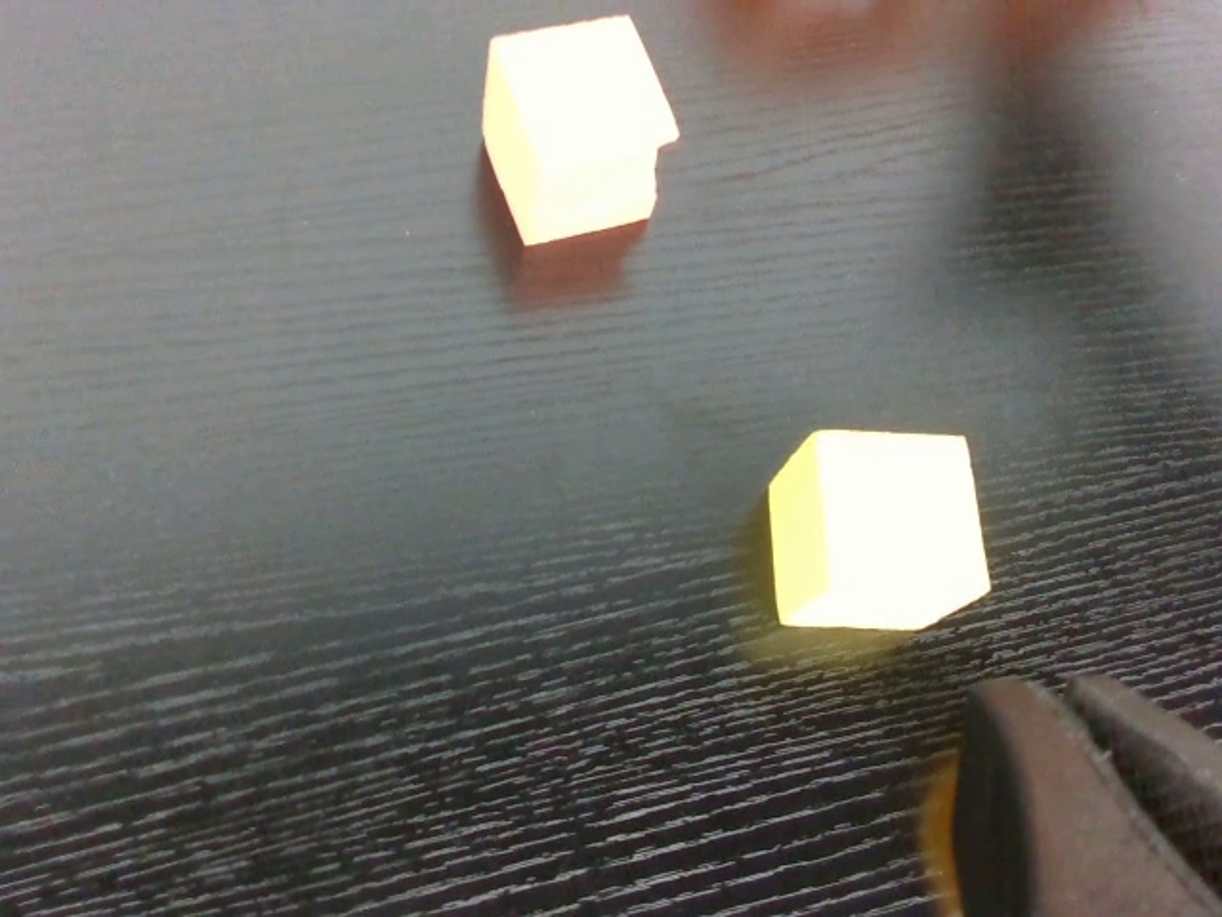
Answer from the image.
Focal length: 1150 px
### Measure the width of the yellow cube located at column 871, row 511 from the image. (in mm)
49

